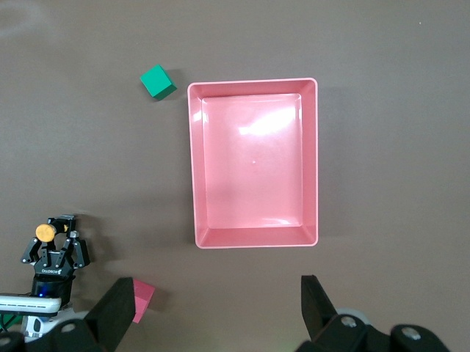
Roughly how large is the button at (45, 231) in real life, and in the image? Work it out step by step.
Physical span ≈ 3.6 cm
Opposite edges: (45, 224), (45, 242)
Span in the image = 242 − 224 = 18 px
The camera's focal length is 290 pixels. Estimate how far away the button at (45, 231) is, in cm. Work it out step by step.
Depth = focal length × physical span ÷ span in the image = 290 × 3.6 ÷ 18 = 58.0 cm
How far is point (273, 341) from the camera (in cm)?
69.4
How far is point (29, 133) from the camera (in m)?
0.654
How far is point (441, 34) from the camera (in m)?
0.595
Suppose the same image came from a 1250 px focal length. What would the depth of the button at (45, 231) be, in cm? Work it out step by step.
Depth = focal length × physical span ÷ span in the image = 1250 × 3.6 ÷ 18 = 250.0 cm
